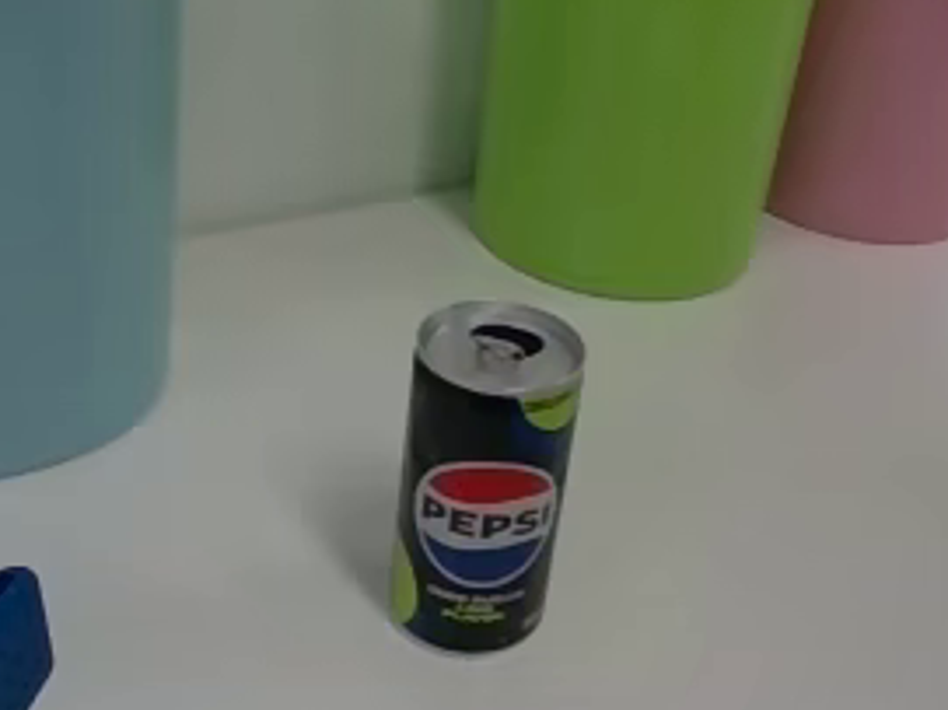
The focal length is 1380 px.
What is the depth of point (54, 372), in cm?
48.2
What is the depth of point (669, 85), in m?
0.622
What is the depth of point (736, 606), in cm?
47.7
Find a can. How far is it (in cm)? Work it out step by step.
Location: (491, 424)
Edges: (468, 652), (504, 304)
Size in the image = sqrt((504 - 468)^2 + (652 - 304)^2) = 350 px
True size: about 11.2 cm
Depth = focal length * true size / size in the image = 1380 * 11.2 / 350 = 44.2 cm
